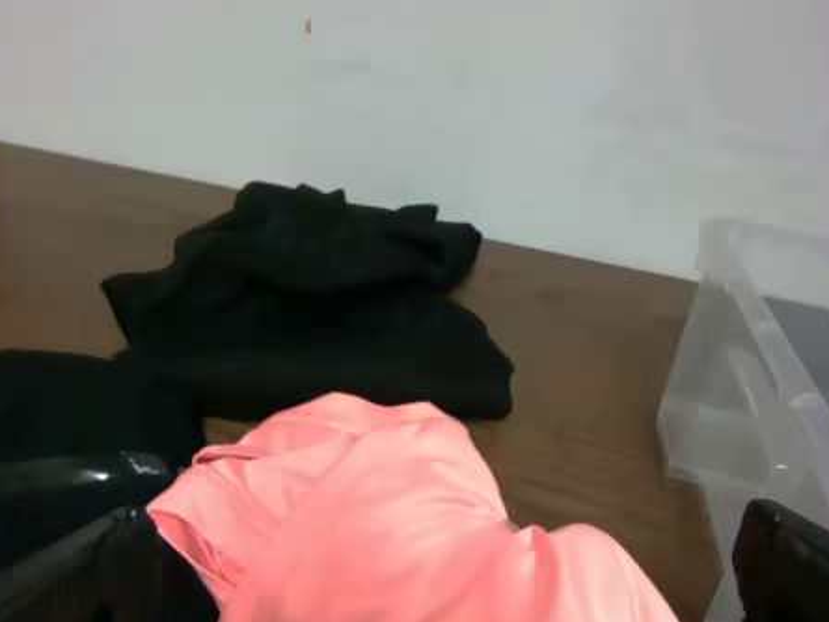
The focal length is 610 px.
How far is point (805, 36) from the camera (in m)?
0.493
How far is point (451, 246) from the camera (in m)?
0.519
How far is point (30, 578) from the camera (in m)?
0.068
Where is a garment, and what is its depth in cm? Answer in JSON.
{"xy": [338, 526], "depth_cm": 24.0}
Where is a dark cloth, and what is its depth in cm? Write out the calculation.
Location: (295, 310)
Endpoints: (110, 301), (446, 299)
Size in the image = sqrt((446 - 110)^2 + (301 - 299)^2) = 336 px
Physical size: about 21.0 cm
Distance from the camera = focal length * physical size / size in the image = 610 * 21.0 / 336 = 38.1 cm
